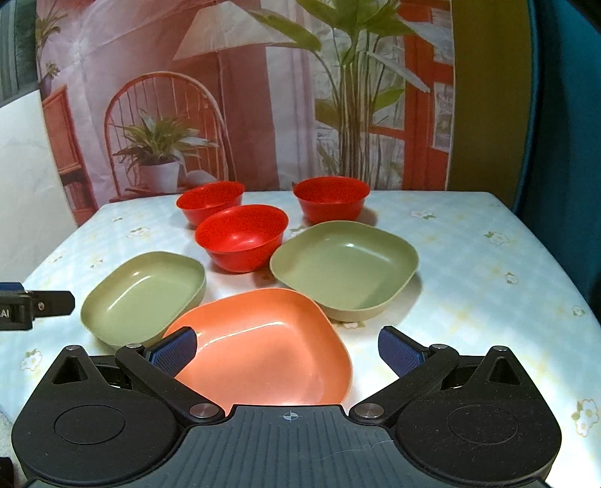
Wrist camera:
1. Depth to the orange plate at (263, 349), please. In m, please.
about 0.249 m
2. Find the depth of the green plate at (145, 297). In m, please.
about 0.321 m
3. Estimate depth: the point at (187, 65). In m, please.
about 0.507 m
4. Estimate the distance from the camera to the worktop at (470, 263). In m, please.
about 0.321 m
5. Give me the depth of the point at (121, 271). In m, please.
about 0.333 m
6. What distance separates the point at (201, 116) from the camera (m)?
about 0.587 m
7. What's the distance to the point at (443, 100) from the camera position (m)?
about 0.450 m
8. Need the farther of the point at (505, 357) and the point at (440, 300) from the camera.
the point at (440, 300)
